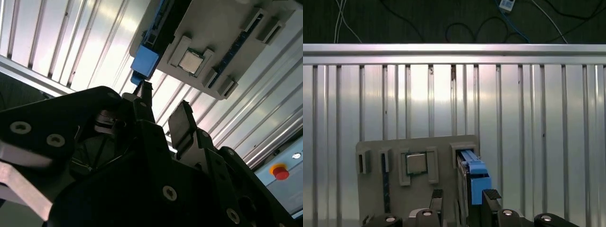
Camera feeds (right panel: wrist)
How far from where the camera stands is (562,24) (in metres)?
1.280

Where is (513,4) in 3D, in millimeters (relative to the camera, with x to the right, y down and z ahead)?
(348, -638, 1256)

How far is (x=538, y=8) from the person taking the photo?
1.269 metres

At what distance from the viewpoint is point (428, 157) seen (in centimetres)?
35.3

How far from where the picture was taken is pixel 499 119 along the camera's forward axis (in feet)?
1.256

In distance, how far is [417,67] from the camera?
1.229 ft

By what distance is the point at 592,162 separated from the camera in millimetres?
386

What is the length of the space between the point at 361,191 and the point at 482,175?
0.790ft

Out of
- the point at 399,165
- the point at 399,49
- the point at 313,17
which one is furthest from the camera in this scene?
the point at 313,17

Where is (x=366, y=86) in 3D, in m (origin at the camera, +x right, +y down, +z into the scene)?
(-0.154, -0.047, 0.368)

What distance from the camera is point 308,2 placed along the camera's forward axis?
1.189 metres

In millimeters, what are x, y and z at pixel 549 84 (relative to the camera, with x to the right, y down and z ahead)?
(171, -52, 388)

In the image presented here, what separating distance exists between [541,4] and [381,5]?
93.4cm

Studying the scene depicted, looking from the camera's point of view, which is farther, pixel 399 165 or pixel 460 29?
pixel 460 29

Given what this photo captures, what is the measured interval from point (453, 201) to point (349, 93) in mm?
258

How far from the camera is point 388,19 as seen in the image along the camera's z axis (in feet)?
3.944

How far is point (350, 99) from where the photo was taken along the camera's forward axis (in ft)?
1.198

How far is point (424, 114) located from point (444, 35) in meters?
0.958

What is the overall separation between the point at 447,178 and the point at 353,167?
16.4cm

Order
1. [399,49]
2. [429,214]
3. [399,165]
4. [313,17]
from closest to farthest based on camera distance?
[429,214] < [399,165] < [399,49] < [313,17]

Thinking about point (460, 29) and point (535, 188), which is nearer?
point (535, 188)

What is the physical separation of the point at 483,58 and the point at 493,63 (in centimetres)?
2.0

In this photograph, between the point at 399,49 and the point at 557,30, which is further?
the point at 557,30
